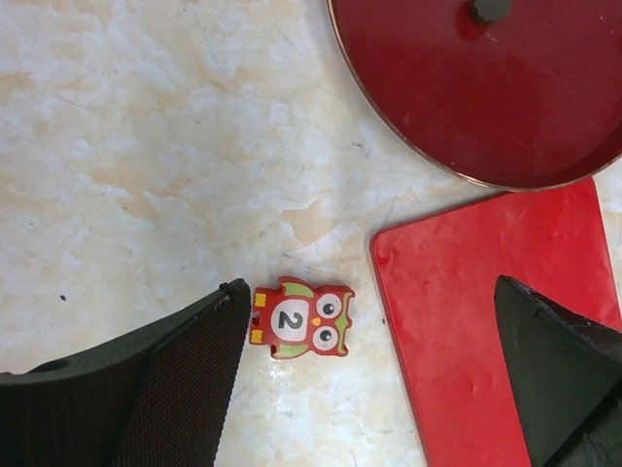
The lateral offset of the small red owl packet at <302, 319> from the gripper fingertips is 1.9 inches to the left.
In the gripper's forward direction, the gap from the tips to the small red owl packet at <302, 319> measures 2.4 inches.
